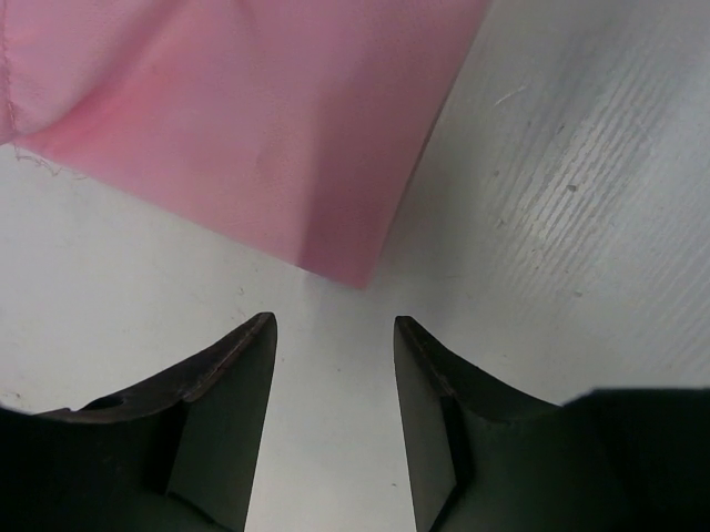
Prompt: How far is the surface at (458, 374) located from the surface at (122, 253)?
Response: Somewhere around 0.165 m.

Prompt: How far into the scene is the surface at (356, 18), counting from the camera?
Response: I'd estimate 0.135 m.

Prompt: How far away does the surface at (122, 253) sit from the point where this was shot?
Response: Roughly 0.195 m from the viewpoint.

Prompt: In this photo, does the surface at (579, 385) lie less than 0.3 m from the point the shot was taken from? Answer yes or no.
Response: Yes

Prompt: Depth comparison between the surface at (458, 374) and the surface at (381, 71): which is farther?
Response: The surface at (381, 71) is the more distant one.

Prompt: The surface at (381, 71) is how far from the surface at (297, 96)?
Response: My estimate is 0.030 m.

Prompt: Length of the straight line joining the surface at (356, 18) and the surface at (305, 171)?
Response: Around 0.052 m, point to point.

